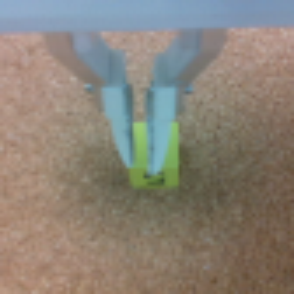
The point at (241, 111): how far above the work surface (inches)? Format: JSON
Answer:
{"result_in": 0.0}
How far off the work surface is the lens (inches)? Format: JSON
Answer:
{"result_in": 9.9}
